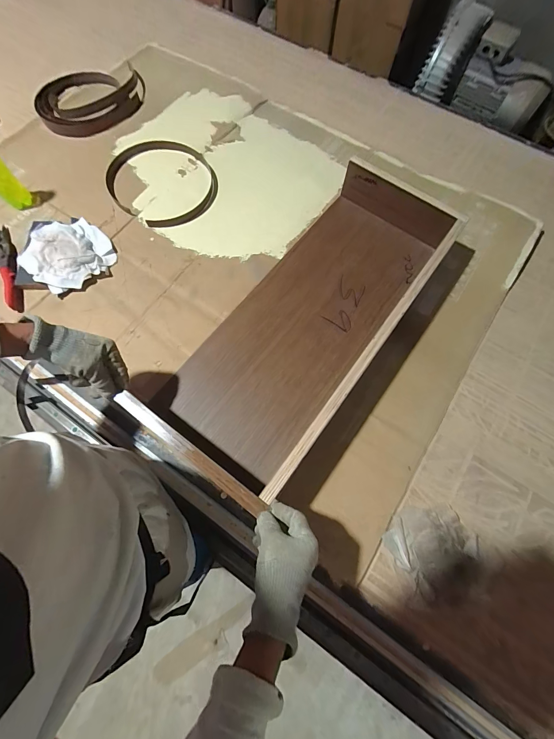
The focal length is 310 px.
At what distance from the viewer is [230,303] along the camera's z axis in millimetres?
668

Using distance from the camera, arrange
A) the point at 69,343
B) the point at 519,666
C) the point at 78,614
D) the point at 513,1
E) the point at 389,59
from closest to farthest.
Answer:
the point at 78,614, the point at 69,343, the point at 519,666, the point at 513,1, the point at 389,59

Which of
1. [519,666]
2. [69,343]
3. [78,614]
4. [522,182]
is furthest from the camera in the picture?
[522,182]

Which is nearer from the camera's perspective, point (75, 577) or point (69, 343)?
point (75, 577)

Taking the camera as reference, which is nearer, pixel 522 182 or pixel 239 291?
pixel 239 291

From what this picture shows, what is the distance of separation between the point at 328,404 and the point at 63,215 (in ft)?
2.555

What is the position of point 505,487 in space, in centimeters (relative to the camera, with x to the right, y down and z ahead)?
(42.1, 21.7, 57.2)

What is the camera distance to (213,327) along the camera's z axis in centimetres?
66.8

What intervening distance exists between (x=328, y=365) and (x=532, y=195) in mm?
783

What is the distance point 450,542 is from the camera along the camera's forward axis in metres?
0.526

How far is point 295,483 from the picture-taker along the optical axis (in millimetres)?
560

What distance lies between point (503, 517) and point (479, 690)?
0.855 feet

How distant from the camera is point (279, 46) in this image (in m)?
1.017

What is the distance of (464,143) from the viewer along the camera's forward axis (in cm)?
84.0

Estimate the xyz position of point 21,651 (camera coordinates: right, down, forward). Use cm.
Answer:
(-15.0, 16.5, 18.2)

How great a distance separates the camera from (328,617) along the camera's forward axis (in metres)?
0.547

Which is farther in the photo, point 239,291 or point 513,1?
point 513,1

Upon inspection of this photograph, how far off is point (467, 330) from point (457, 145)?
553mm

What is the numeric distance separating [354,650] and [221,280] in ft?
2.517

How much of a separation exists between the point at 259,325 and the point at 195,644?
1083 millimetres

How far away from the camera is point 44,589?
209mm

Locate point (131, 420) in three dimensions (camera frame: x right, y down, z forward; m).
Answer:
(-0.291, 0.101, 0.620)

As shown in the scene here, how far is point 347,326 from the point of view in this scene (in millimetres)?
653
